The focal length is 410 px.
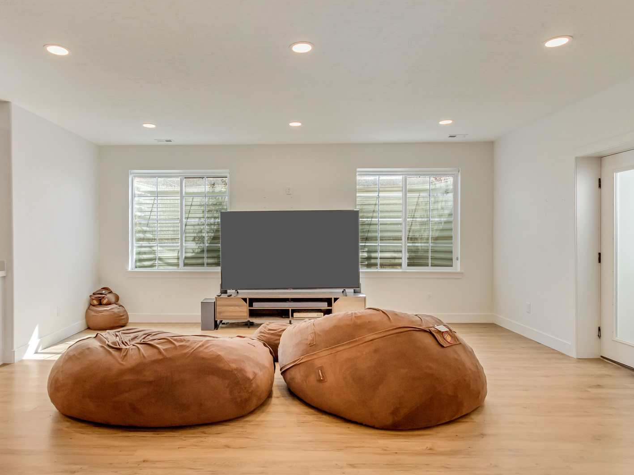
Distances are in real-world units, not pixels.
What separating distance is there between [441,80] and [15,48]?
3191 mm

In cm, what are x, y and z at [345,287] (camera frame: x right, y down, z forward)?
(36, 68, 570)

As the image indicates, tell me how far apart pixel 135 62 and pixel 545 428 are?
3.67 meters

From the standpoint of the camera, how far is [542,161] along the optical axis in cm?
490

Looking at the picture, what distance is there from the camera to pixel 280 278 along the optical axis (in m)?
5.56

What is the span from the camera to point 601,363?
13.8 ft

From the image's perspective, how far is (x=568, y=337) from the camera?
447 cm

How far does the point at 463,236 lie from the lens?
19.8 feet

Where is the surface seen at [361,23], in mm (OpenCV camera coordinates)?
(252, -1279, 2518)

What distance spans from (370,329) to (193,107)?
9.13ft

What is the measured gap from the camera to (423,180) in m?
6.13

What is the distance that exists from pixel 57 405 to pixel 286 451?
1.55 metres

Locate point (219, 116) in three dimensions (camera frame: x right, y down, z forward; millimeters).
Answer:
(-1059, -1301, 4370)

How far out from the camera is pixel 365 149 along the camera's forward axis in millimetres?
5952

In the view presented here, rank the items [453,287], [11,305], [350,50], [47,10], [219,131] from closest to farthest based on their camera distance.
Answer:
[47,10] → [350,50] → [11,305] → [219,131] → [453,287]

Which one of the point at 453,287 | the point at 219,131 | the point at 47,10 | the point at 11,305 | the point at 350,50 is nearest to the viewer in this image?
the point at 47,10

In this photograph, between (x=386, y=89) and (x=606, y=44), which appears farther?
(x=386, y=89)

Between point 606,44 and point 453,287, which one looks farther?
point 453,287

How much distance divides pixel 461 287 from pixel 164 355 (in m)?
4.56

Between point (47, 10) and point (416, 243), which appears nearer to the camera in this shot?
point (47, 10)

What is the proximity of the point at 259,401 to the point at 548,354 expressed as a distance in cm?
321

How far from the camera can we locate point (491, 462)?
7.36 ft

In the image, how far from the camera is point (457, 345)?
2879mm
